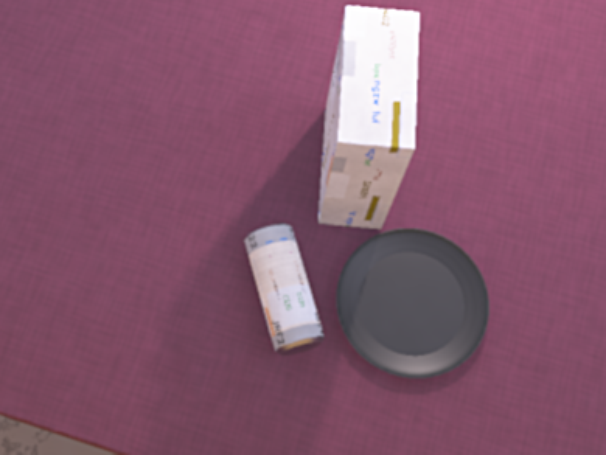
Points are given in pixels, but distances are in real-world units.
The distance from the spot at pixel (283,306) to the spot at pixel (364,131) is 9.0 inches.
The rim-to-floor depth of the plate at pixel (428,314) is 0.4 inches.
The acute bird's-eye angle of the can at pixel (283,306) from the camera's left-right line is 74°.
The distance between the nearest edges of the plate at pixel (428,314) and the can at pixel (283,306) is 1.0 inches.
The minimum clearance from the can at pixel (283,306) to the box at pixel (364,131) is 1.4 inches.
